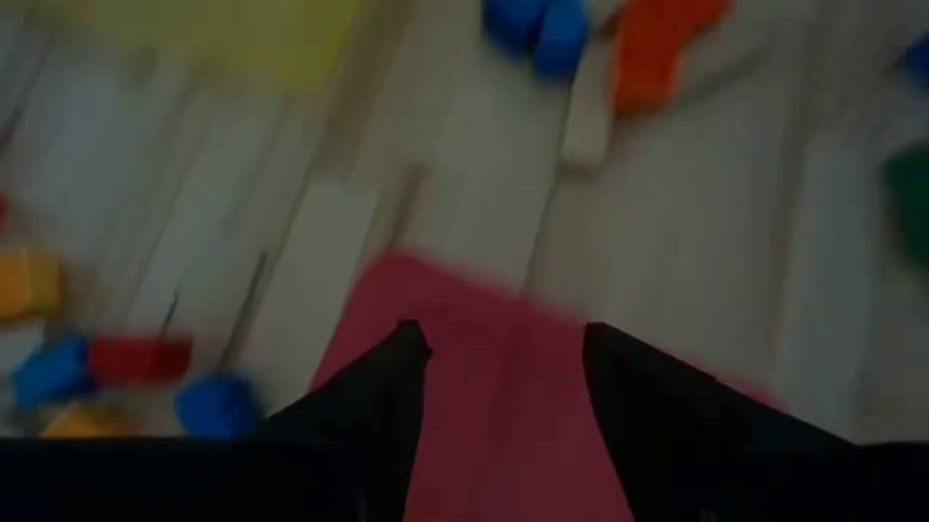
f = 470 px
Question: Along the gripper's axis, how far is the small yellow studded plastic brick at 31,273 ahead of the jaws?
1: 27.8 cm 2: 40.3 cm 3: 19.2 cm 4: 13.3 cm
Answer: 4

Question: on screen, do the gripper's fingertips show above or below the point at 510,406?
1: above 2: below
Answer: 1

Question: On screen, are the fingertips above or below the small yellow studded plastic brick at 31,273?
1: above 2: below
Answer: 2

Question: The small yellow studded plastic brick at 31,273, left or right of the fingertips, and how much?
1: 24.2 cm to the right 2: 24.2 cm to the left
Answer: 2

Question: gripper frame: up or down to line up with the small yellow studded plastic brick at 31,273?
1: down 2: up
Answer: 1

